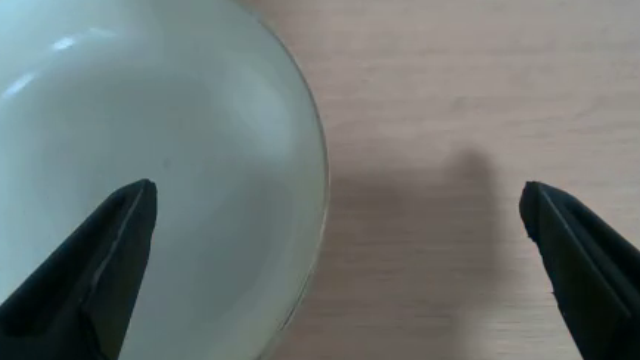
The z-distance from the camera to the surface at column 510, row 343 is 13 cm.
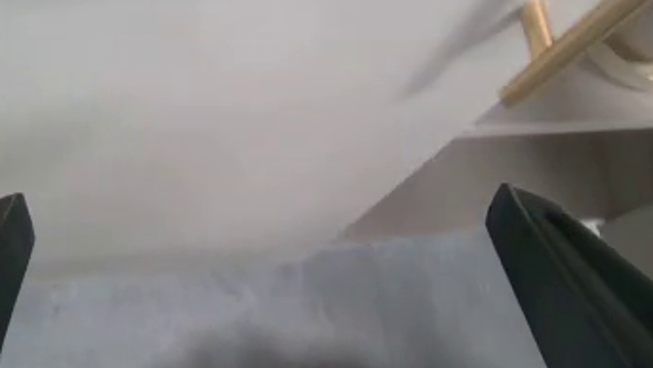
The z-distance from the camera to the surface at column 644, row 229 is 75 cm.
